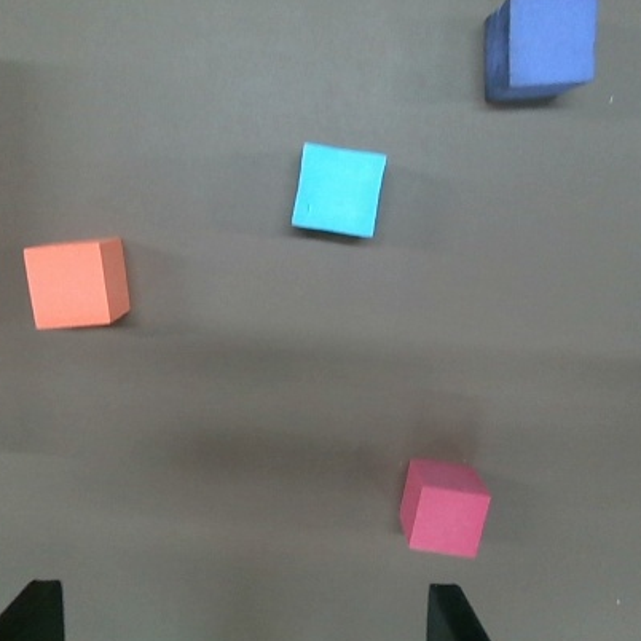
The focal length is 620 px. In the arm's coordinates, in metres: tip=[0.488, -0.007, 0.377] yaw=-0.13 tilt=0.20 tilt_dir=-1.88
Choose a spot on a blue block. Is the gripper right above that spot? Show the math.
Blue block: at (542, 34)
Where the gripper would land: (290, 311)
Error right in the image ≈ 0.178 m
Error up in the image ≈ 0.202 m
Image right, in the arm's axes = (cos(yaw), sin(yaw)) = (cos(-0.13), sin(-0.13)) = (0.992, -0.130)
Image up, in the arm's axes = (-sin(yaw), cos(yaw)) = (0.130, 0.992)
Move = error right × image right + error up × image up = 0.178 × (0.992, -0.130) + 0.202 × (0.130, 0.992) = (0.203, 0.177) m
Goal = tip + move = (0.488, -0.007) + (0.203, 0.177) = (0.691, 0.170) m
Length of the move = √(0.203² + 0.177²) = 0.269 m
Lined up (within 0.02 m)? 0.269 ≥ 0.02, so no
